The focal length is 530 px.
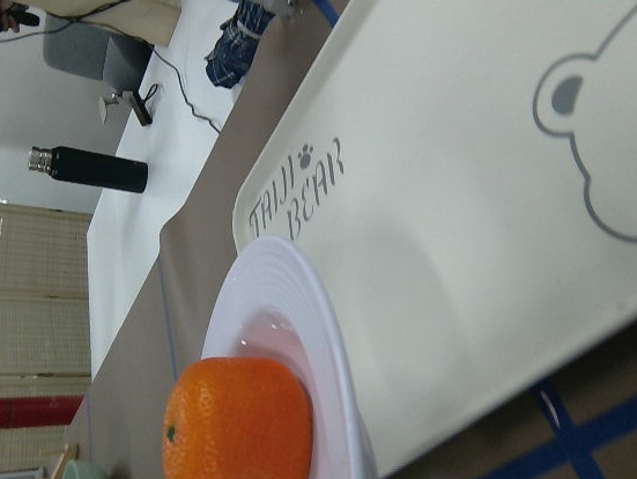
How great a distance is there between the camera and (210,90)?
2.878 ft

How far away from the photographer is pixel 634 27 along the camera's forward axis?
21.7cm

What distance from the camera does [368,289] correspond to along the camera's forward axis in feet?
1.089

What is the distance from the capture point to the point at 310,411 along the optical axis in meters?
0.210

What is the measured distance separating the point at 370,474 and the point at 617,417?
0.120 m

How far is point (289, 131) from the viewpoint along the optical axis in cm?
42.8

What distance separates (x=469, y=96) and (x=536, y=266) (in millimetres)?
98

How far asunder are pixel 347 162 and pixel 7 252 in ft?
6.606

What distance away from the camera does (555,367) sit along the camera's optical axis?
0.221m

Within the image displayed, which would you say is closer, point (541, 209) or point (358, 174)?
point (541, 209)

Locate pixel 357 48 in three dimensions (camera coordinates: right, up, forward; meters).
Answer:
(0.027, 0.132, 0.369)

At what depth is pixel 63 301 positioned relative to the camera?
6.472 feet

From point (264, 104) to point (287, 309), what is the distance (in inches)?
12.04

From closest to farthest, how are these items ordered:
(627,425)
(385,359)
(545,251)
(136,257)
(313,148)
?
(627,425) < (545,251) < (385,359) < (313,148) < (136,257)

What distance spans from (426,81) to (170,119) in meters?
0.824

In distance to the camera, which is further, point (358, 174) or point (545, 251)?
point (358, 174)

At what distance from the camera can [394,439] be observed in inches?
11.75

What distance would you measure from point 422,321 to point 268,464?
12.8 cm

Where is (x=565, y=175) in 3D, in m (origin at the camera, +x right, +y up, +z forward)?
(0.106, 0.028, 0.234)

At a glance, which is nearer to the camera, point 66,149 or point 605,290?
point 605,290

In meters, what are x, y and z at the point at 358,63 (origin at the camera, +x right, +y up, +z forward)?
(0.027, 0.120, 0.366)

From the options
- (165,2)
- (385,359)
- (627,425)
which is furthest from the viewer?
(165,2)

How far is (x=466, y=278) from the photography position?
27.1cm
